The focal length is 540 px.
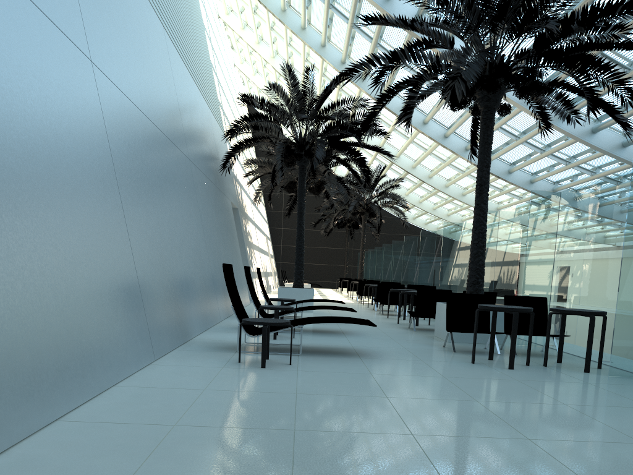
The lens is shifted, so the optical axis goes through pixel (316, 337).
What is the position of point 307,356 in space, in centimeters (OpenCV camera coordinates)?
(-12, 24, 703)

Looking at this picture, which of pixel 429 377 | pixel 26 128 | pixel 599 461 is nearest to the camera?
pixel 599 461

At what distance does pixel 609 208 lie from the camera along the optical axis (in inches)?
301

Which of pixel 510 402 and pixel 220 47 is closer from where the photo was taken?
pixel 510 402

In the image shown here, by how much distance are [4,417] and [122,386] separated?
1.73 metres

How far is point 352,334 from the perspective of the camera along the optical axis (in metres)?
9.93

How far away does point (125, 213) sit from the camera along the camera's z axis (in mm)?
5982

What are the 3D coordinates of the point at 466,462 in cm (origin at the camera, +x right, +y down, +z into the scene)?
(90, 75, 322)

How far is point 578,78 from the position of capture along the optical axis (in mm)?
8196

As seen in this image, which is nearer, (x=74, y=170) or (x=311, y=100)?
(x=74, y=170)

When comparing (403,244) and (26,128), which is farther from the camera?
(403,244)

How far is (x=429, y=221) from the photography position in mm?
37771

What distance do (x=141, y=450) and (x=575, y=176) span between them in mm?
20565

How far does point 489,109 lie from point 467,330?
13.2ft

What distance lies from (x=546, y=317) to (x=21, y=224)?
7584mm

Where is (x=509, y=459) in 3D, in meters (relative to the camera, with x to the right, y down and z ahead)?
(1.19, 0.75, 3.32)

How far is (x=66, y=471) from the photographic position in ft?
9.16

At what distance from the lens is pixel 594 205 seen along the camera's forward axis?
8045mm

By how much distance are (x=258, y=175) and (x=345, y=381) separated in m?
17.4

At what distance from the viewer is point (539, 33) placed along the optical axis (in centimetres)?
898

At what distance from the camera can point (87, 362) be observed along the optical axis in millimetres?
4324

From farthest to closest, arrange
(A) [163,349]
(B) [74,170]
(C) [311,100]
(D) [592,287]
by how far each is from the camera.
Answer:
(C) [311,100], (D) [592,287], (A) [163,349], (B) [74,170]

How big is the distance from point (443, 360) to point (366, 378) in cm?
194
